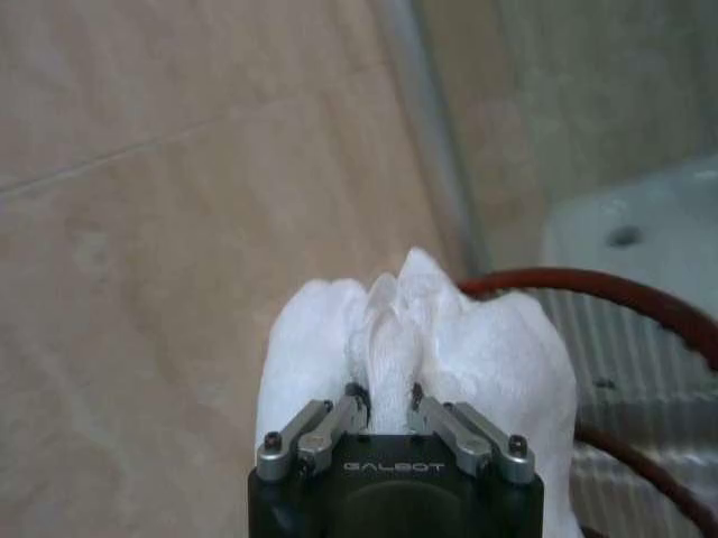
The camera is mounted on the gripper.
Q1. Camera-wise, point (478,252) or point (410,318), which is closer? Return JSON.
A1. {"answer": "point (410,318)"}

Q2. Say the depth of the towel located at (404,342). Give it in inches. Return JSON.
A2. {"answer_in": 8.4}

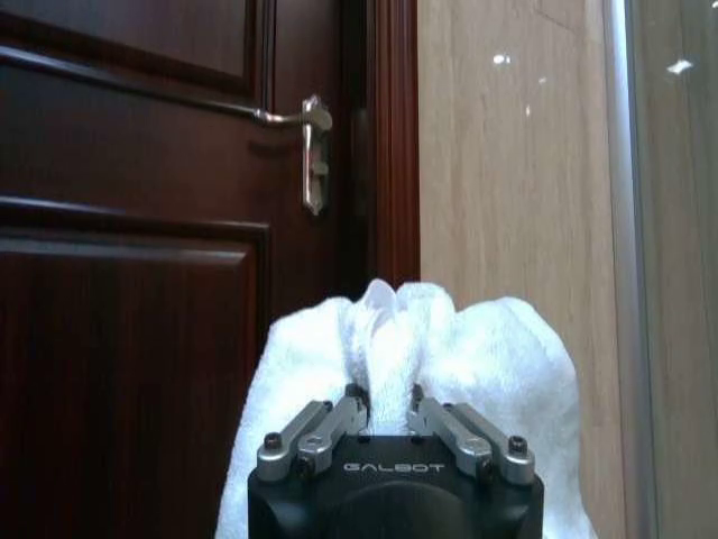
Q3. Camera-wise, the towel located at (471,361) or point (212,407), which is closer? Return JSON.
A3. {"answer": "towel located at (471,361)"}

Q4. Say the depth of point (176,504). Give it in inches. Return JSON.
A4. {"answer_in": 19.6}

